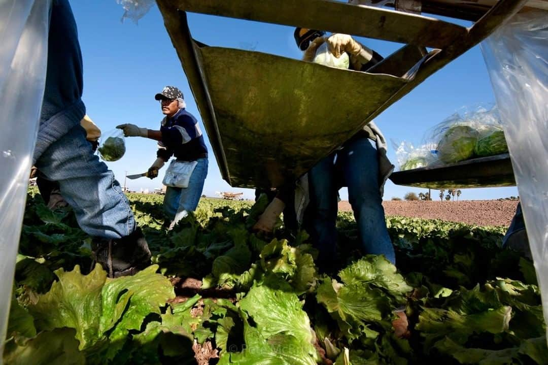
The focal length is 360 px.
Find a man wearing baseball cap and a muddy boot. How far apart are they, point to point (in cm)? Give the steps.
Man wearing baseball cap: pixel (183, 150), depth ≈ 317.6 cm
Muddy boot: pixel (123, 254), depth ≈ 150.6 cm
Difference across the image ≈ 60.6 cm
Depth difference = 317.6 − 150.6 = 167.0 cm
Straight-line distance = √(difference across the image² + depth difference²) = √(60.6² + 167.0²) = 177.7 cm
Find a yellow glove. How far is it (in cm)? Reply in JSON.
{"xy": [350, 48], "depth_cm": 162.3}
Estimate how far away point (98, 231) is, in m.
1.438
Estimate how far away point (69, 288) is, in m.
1.131
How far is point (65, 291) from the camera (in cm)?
112.4
